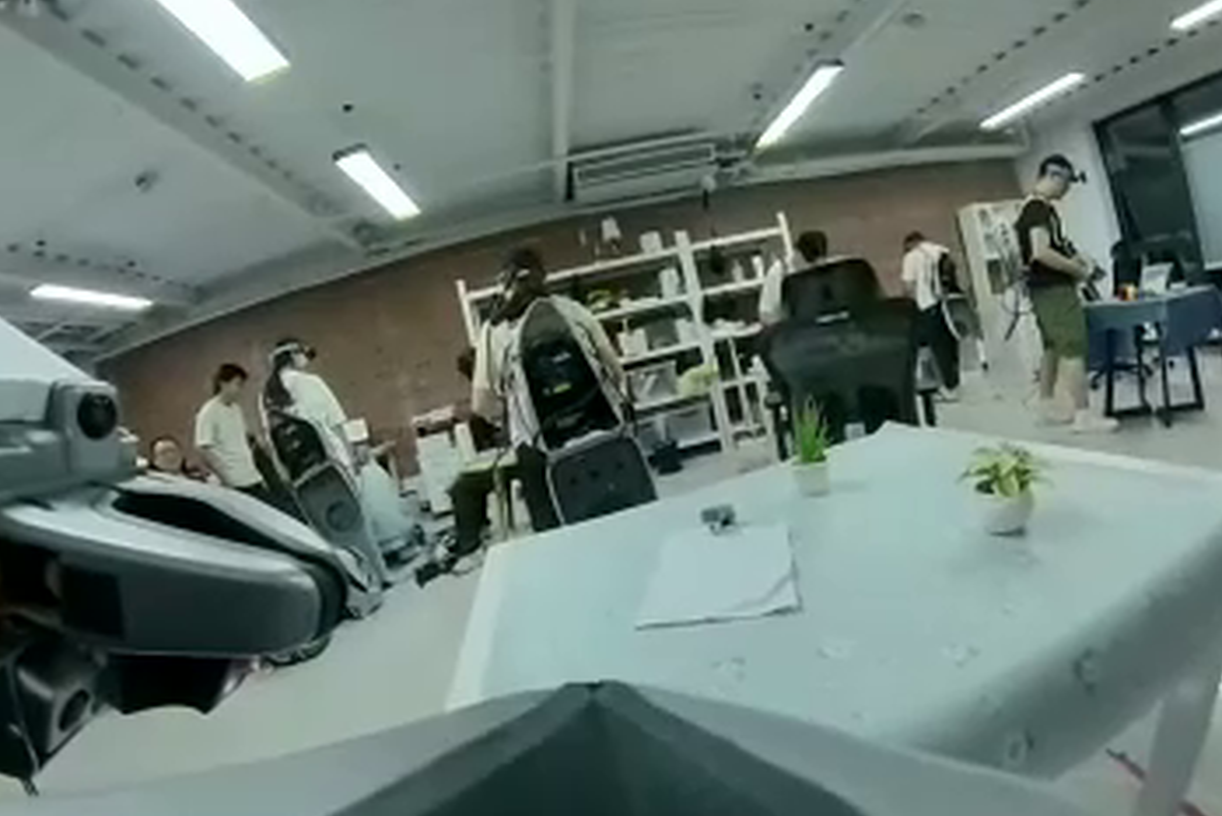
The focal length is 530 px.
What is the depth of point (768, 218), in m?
4.876
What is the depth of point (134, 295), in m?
3.876
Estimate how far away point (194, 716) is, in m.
1.800
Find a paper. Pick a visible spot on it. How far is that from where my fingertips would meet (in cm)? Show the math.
Where the fingertips would meet: at (557, 673), depth ≈ 10.7 cm
Paper: at (723, 572), depth ≈ 53.2 cm
Ahead = object depth - fingertip depth = 53.2 - 10.7 = 42.5 cm
Right of the fingertips ≈ 14.6 cm
Down from the fingertips ≈ 10.1 cm
Distance = √(ahead² + right² + down²) = √(42.5² + 14.6² + 10.1²) = 46.1 cm
